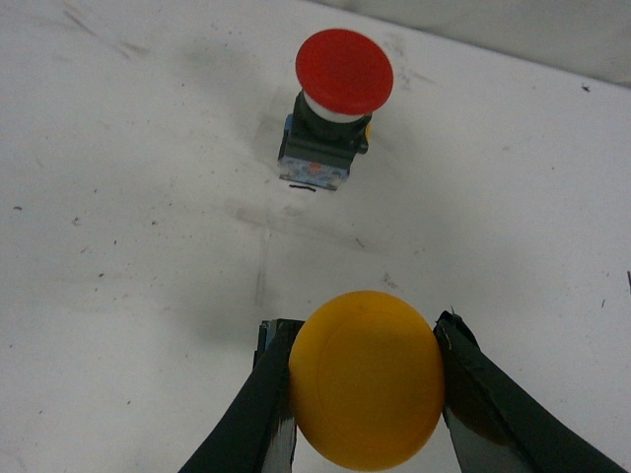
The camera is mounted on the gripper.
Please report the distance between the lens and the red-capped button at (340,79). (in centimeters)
It's roughly 14.9 cm from the lens.

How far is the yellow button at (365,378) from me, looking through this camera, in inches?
The yellow button at (365,378) sits about 3.3 in away.

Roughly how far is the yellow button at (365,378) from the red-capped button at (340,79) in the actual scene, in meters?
Somewhere around 0.112 m.

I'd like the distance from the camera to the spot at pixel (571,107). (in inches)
About 10.6 in from the camera.

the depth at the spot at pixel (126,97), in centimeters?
I'd say 20.9 cm.

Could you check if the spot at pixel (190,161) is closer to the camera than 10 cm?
no

